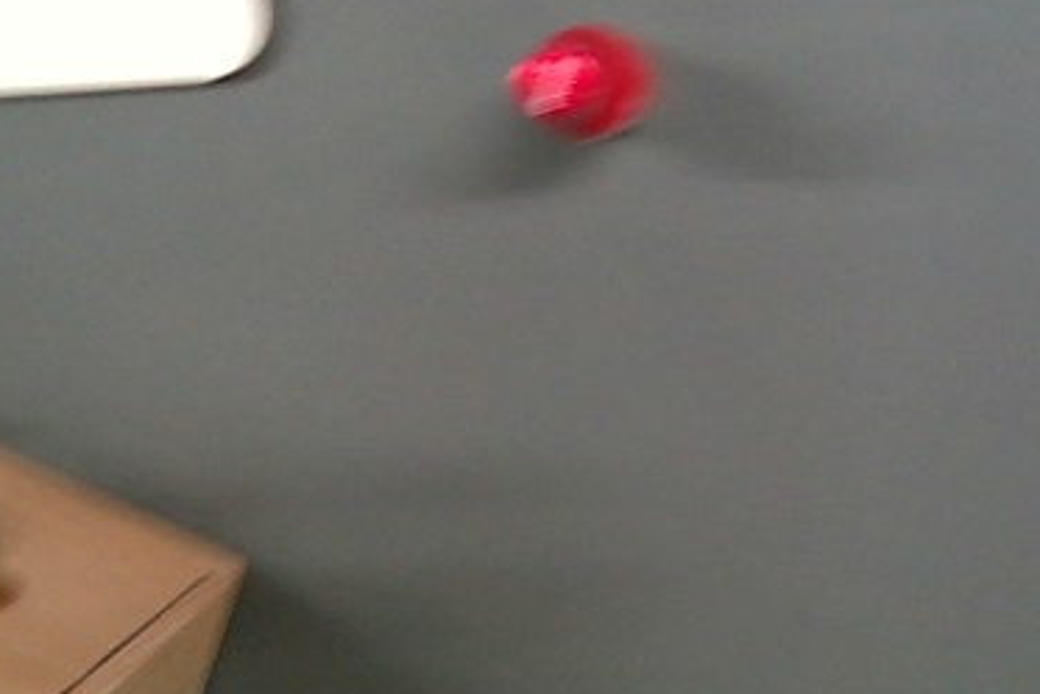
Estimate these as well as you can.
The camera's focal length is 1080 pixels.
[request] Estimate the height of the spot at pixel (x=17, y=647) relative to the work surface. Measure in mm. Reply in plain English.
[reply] Its height is 146 millimeters.
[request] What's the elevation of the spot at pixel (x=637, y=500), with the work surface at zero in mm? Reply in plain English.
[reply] Its height is 0 millimeters.
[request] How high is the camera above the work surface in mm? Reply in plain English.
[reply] The camera is at 620 millimeters.
